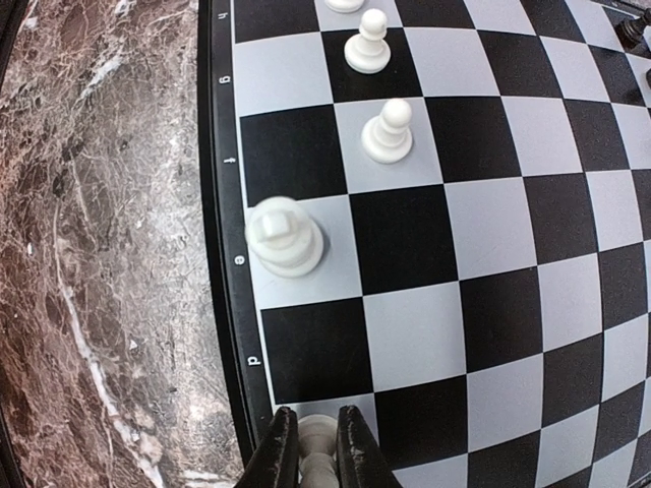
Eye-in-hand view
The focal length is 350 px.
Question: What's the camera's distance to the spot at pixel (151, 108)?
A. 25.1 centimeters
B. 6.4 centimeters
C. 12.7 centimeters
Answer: C

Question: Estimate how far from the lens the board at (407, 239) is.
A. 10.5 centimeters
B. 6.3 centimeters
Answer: A

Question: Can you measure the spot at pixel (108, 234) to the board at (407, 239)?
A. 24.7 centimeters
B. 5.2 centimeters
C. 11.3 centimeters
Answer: C

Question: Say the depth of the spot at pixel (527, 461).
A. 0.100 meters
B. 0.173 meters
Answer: A

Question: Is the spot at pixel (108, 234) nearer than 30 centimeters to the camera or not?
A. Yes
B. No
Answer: A

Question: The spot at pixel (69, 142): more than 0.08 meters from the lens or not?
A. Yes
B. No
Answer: A

